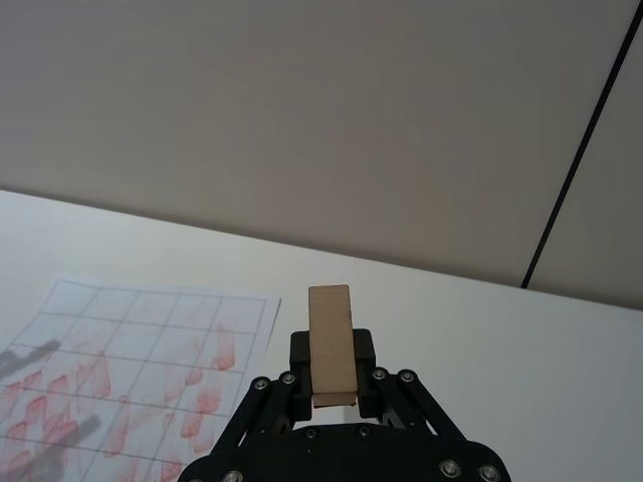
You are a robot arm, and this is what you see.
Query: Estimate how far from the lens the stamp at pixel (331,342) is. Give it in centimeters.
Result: 15.9 centimeters from the camera.
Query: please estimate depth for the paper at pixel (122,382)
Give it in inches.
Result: Estimated at 10.9 inches.
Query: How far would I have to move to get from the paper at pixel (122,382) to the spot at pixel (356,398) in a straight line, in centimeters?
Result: Close to 20.5 centimeters.
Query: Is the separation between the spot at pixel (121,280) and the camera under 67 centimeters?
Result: yes
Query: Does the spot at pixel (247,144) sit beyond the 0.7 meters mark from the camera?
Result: no
